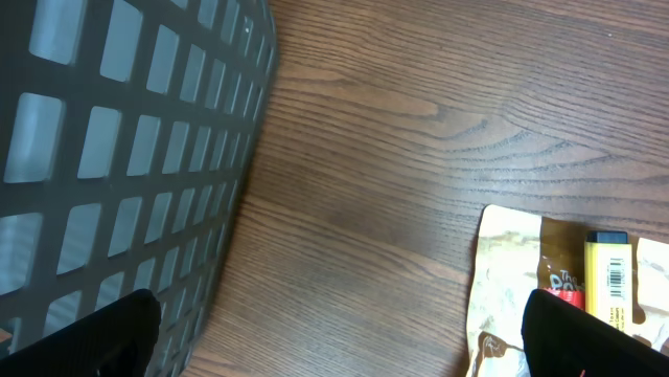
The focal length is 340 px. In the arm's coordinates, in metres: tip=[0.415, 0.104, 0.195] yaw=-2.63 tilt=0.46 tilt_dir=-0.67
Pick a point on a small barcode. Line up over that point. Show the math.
Small barcode: at (617, 263)
Spot straight below the gripper: (375, 220)
Error right in the image: about 0.163 m
Error up in the image: about -0.017 m
Image right, in the arm's axes = (cos(yaw), sin(yaw)) = (cos(-2.63), sin(-2.63)) = (-0.872, -0.490)
Image up, in the arm's axes = (-sin(yaw), cos(yaw)) = (0.490, -0.872)
Move = error right * image right + error up * image up = 0.163 * (-0.872, -0.490) + (-0.017) * (0.490, -0.872) = (-0.150, -0.065) m
Target = tip + move = (0.415, 0.104) + (-0.150, -0.065) = (0.265, 0.039) m
Length of the move = sqrt((-0.150)^2 + (-0.065)^2) = 0.163 m
Lined up to begin with (within 0.02 m)? 0.163 >= 0.02, so no
